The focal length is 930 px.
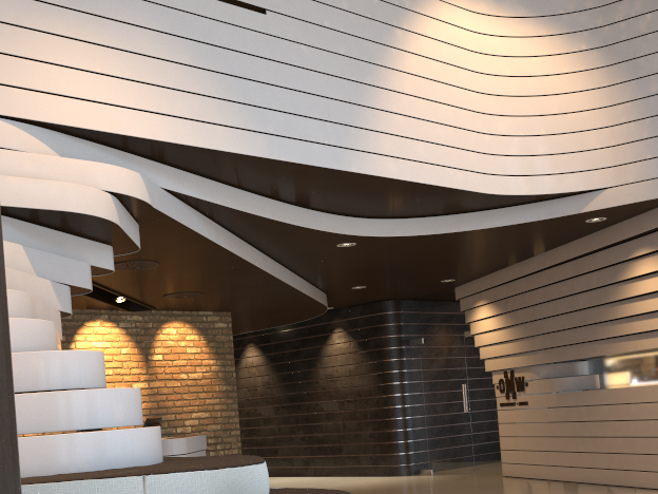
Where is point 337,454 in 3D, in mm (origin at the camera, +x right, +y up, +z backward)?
(158, -3324, -14763)

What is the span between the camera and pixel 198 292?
10.5 metres

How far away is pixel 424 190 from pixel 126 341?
16.1 ft

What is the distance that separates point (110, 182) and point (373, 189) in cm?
278

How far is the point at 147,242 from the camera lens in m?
7.42

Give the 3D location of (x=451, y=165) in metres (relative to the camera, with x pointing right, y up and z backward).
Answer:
(1.04, 0.67, -8.21)

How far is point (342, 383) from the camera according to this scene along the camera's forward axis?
1481 centimetres

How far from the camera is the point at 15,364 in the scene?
3852mm

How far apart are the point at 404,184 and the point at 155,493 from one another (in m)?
5.01

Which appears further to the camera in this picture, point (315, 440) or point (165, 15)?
point (315, 440)

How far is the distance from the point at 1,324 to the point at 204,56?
208 inches

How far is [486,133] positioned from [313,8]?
216 centimetres

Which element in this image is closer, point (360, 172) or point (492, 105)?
point (360, 172)

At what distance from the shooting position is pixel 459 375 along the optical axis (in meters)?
13.6

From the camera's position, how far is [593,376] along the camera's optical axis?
1110cm

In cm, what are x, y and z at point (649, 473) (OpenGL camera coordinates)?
(335, -236, -971)

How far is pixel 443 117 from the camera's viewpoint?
324 inches

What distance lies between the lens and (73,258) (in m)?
5.92

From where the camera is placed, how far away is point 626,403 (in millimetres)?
10611

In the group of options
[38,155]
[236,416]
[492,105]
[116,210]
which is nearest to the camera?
[38,155]

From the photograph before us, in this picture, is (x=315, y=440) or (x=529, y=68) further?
(x=315, y=440)

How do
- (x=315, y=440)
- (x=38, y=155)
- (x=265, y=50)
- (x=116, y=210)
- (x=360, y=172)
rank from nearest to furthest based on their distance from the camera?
(x=38, y=155), (x=116, y=210), (x=265, y=50), (x=360, y=172), (x=315, y=440)

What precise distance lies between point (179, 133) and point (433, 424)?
347 inches
